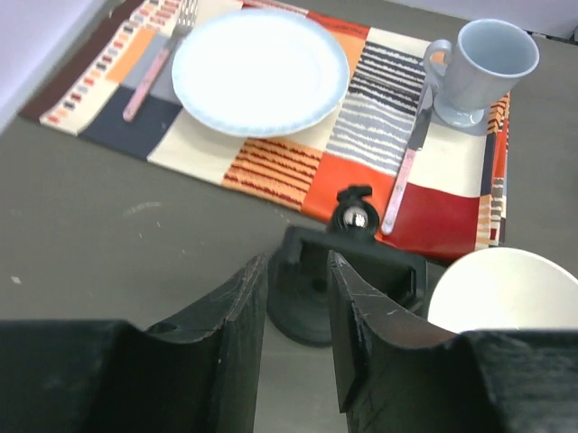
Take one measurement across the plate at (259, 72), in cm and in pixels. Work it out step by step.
Actual span ~ 20.9 cm
Opposite edges: (172, 73), (349, 73)
Span in the image = 349 - 172 = 177 px
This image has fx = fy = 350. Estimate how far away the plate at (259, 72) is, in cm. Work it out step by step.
Depth = focal length * actual span / span in the image = 350 * 20.9 / 177 = 41.3 cm
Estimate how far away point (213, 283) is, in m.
0.353
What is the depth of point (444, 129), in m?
0.442
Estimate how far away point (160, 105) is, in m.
0.436
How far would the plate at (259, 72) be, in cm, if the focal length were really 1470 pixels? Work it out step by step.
Depth = focal length * actual span / span in the image = 1470 * 20.9 / 177 = 173.6 cm
